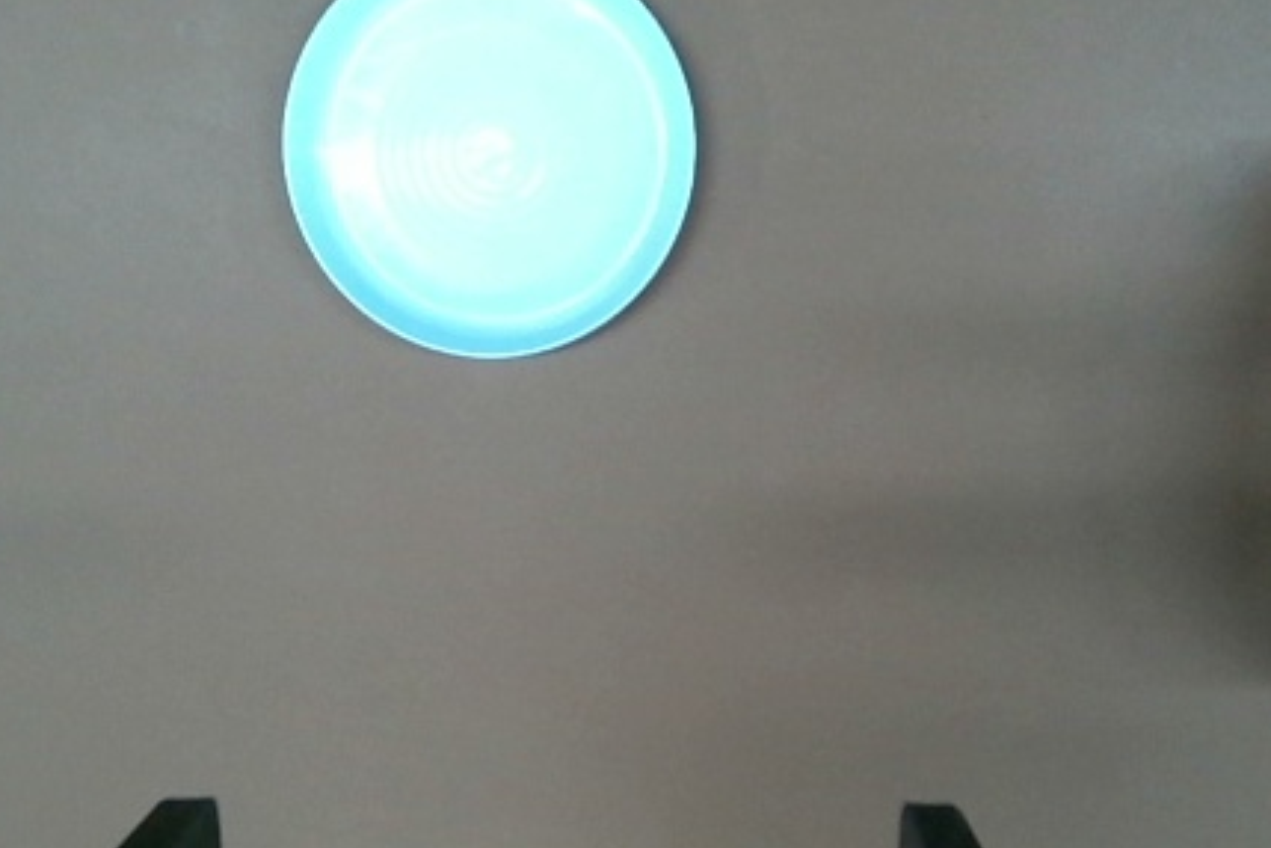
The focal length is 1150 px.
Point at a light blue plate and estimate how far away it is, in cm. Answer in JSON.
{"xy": [487, 137], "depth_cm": 52.1}
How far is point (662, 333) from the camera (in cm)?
53.7
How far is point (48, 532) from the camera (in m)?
0.566
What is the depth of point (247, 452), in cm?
55.5
